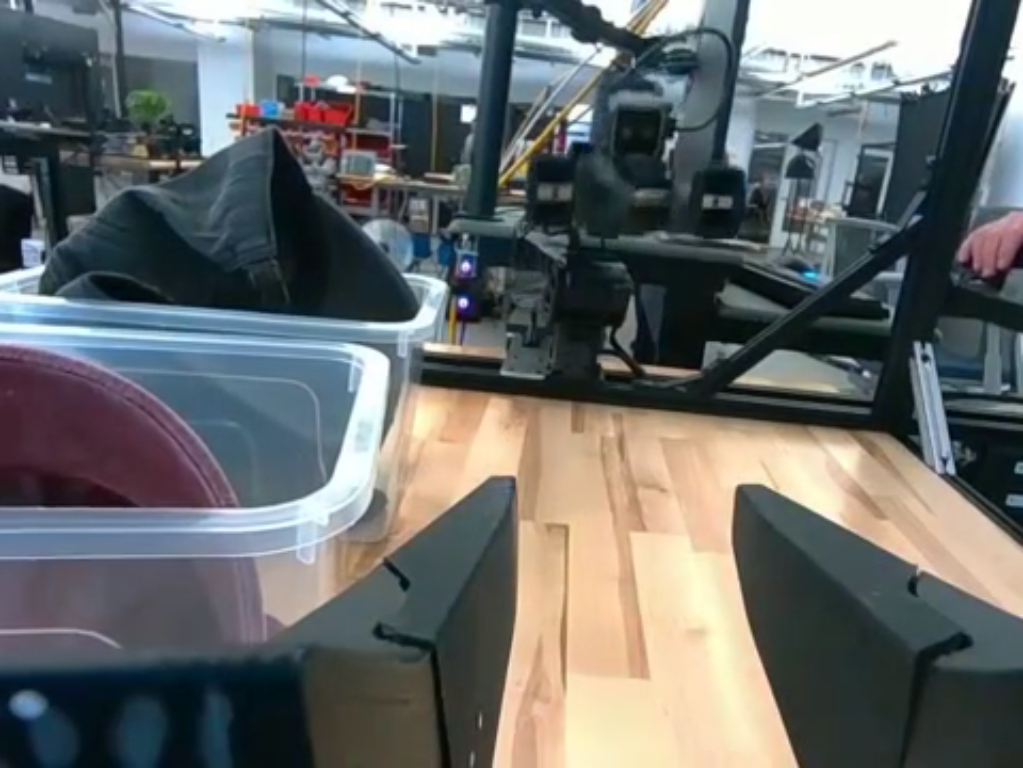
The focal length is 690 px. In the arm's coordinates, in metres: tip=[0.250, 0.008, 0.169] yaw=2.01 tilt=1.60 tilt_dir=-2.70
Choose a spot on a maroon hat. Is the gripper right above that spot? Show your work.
Maroon hat: pixel (37, 427)
Going straight down, the gripper lands: below the image
Gap right in the image ≈ -0.172 m
Gap up in the image ≈ 0.097 m
Image right, in the arm's axes = (cos(yaw), sin(yaw)) = (cos(2.01), sin(2.01)) = (-0.425, 0.905)
Image up, in the arm's axes = (-sin(yaw), cos(yaw)) = (-0.905, -0.425)
Move = gap right × image right + gap up × image up = -0.172 × (-0.425, 0.905) + 0.097 × (-0.905, -0.425) = (-0.015, -0.197) m
Goal = tip + move = (0.250, 0.008) + (-0.015, -0.197) = (0.235, -0.189) m
Length of the move = √((-0.015)² + (-0.197)²) = 0.198 m
Lined up (within 0.02 m)? 0.198 ≥ 0.02, so no
